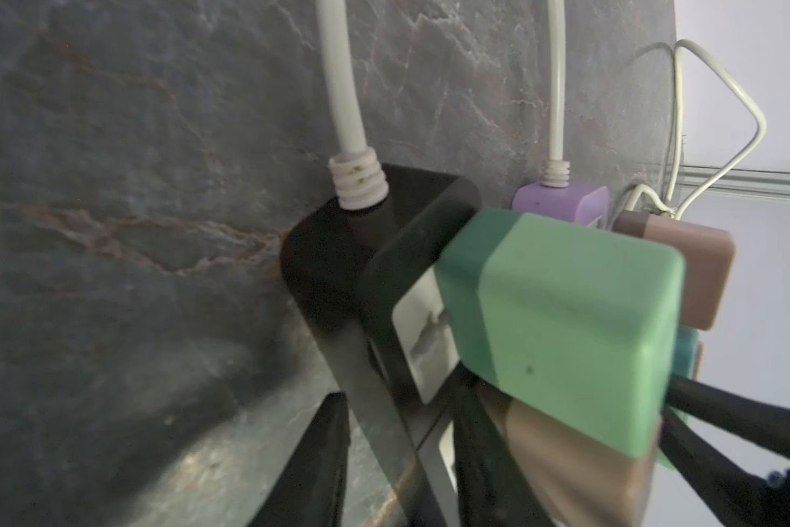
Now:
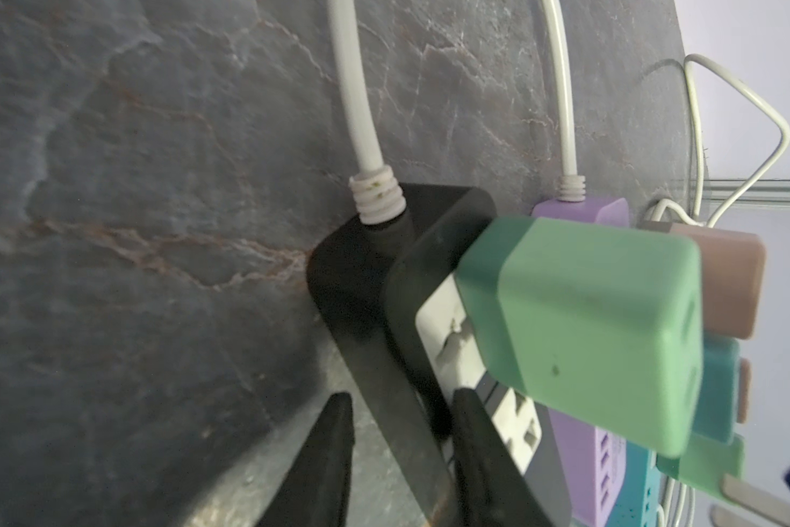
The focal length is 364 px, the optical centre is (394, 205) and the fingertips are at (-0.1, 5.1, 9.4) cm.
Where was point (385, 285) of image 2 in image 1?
[363, 276]
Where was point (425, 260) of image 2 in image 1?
[406, 252]
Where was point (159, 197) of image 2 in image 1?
[114, 175]
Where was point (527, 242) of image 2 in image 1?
[511, 240]
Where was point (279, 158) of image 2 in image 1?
[252, 133]
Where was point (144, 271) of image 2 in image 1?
[97, 256]
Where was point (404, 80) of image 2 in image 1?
[393, 53]
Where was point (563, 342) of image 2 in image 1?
[541, 344]
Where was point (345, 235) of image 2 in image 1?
[322, 220]
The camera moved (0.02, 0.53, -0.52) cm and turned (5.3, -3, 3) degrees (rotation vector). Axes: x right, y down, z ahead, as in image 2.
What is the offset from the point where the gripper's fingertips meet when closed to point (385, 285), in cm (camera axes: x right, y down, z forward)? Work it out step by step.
In image 1: (363, 276)
Lens distortion: small
With the camera's turn undone = (363, 276) rotated by (-5.3, 3, -3) degrees = (386, 313)
Disparity in y = 313 - 285 = 28 px
Pixels from centre = 313 - 205 = 108 px
Depth = (focal length * move down - pixels from centre * move ahead) / disparity = (364 * 0.53 - 108 * (-0.52)) / 28 = (192.92 - (-56.16)) / 28 = 249.08 / 28 = 8.9 cm
Right of the camera ~ -0.2 cm
Down from the camera ~ 1.8 cm
From the fingertips = (right, down, depth) - fingertips = (-0.2, 1.8, 8.9) - (-0.1, 5.1, 9.4) = (-0.1, -3.3, -0.5) cm
Between the fingers? no
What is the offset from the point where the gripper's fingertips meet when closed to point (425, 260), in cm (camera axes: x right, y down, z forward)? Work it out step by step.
In image 1: (406, 252)
Lens distortion: small
With the camera's turn undone = (406, 252) rotated by (-5.3, 3, -3) degrees = (429, 286)
Disparity in y = 286 - 260 = 26 px
Pixels from centre = 286 - 205 = 81 px
Depth = (focal length * move down - pixels from centre * move ahead) / disparity = (364 * 0.53 - 81 * (-0.52)) / 26 = (192.92 - (-42.12)) / 26 = 235.04 / 26 = 9.0 cm
Right of the camera = (x - centre x) * depth / focal length = (425 - 394) * 9.0 / 364 = 0.8 cm
Down from the camera = (y - centre y) * depth / focal length = (260 - 205) * 9.0 / 364 = 1.4 cm
From the fingertips = (right, down, depth) - fingertips = (0.8, 1.4, 9.0) - (-0.1, 5.1, 9.4) = (0.9, -3.7, -0.4) cm
Between the fingers? no
